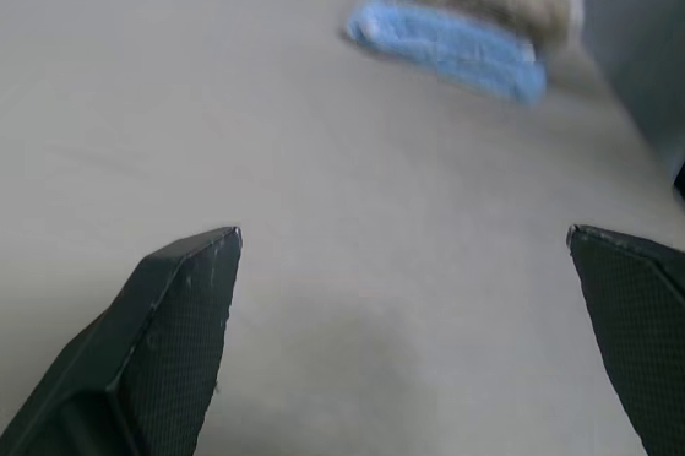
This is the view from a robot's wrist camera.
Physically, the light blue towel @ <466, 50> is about 152 millimetres in length.
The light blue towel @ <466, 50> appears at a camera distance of 367 millimetres.
